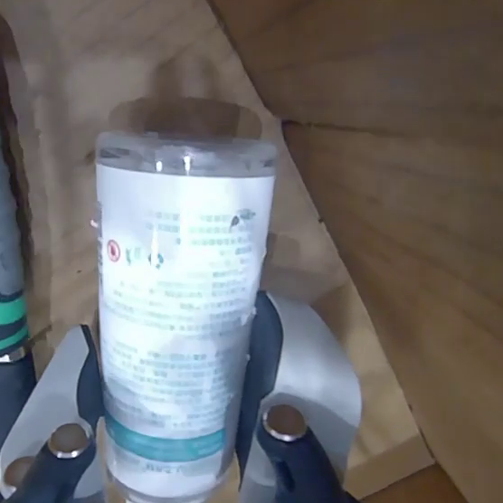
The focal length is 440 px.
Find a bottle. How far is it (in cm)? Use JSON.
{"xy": [184, 211], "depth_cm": 8.2}
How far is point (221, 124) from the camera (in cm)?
11.4
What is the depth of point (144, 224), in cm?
8.4
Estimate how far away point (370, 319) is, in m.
0.14
